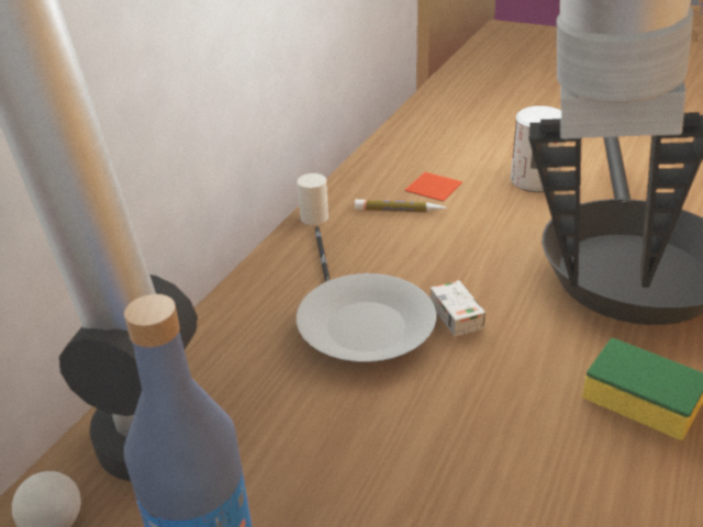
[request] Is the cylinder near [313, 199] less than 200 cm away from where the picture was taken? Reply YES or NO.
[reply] YES
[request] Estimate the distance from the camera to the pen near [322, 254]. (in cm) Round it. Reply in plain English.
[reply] Measured from the camera, the pen near [322, 254] is 103 cm away.
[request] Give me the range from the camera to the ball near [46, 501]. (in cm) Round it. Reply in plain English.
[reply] From the lens, the ball near [46, 501] is about 66 cm away.
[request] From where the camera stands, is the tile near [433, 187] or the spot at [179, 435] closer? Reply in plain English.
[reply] Between the spot at [179, 435] and the tile near [433, 187], the nearer to the camera turns out to be the spot at [179, 435].
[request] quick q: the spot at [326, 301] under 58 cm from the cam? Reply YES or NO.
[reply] NO
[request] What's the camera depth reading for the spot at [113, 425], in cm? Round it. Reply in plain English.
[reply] Seen from the camera, the spot at [113, 425] lies at a depth of 75 cm.
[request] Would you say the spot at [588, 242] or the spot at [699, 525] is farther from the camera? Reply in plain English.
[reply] Of the two, the spot at [588, 242] and the spot at [699, 525], the farther is the spot at [588, 242].
